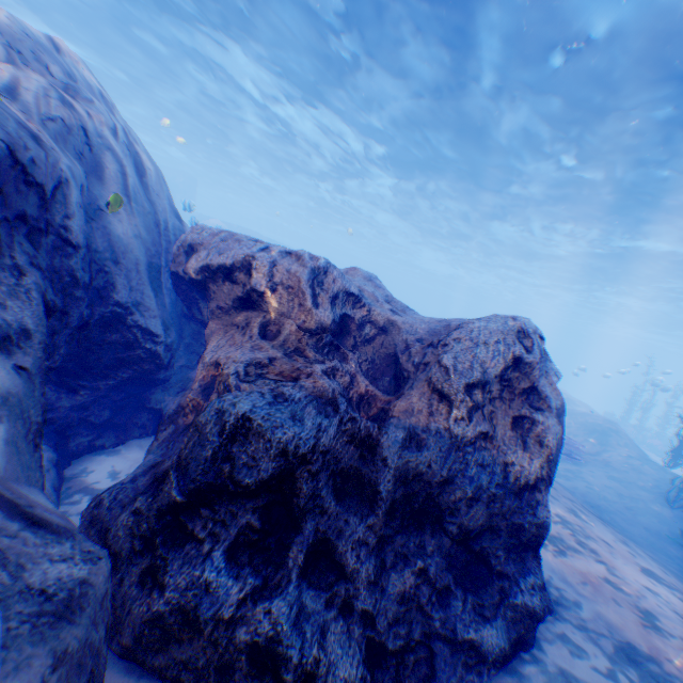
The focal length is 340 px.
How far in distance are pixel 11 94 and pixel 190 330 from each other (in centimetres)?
390

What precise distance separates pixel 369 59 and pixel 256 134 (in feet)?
50.9

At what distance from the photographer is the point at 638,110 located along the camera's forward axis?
39.3 feet

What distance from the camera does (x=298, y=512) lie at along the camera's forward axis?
8.66 feet

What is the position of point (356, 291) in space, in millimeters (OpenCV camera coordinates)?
(212, -681, 4688)

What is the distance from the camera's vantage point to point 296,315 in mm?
4031

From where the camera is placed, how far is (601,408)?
55844 millimetres

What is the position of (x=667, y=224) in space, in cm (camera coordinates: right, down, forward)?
(1784, -639, 1869)

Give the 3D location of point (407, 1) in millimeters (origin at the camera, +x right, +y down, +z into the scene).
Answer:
(2110, -10925, 10977)

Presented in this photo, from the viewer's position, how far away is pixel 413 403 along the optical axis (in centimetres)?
346

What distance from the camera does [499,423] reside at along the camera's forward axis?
350 cm

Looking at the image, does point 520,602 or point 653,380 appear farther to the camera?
point 653,380

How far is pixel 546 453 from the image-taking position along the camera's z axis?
3.34 meters

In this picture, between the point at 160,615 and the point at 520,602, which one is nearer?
the point at 160,615

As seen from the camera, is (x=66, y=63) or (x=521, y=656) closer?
(x=521, y=656)

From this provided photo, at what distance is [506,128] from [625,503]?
50.4 ft

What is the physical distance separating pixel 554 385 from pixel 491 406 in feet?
3.41

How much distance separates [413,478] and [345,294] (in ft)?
8.08

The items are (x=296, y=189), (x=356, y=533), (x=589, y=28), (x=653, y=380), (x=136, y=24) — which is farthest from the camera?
(x=296, y=189)

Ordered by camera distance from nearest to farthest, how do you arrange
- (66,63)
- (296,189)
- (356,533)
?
(356,533)
(66,63)
(296,189)

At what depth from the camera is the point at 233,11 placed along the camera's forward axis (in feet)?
46.5

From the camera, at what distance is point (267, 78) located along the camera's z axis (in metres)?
18.3

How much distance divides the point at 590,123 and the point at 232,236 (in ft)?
52.1
